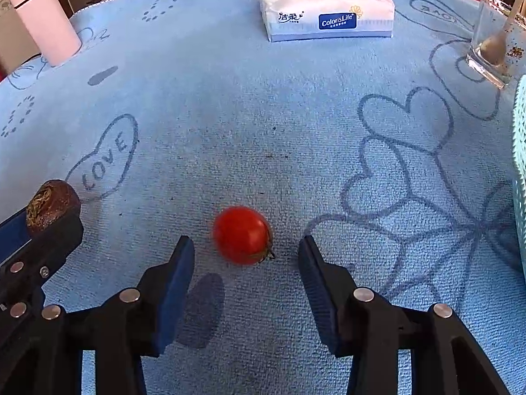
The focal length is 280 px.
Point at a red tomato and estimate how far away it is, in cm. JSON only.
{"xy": [243, 236], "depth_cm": 11.4}
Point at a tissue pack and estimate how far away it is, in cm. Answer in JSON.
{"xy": [325, 5], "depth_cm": 20.0}
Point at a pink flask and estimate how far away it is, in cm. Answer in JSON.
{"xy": [44, 18], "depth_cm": 26.9}
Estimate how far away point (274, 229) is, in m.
0.13
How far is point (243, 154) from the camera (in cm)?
16.5
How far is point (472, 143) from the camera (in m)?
0.14
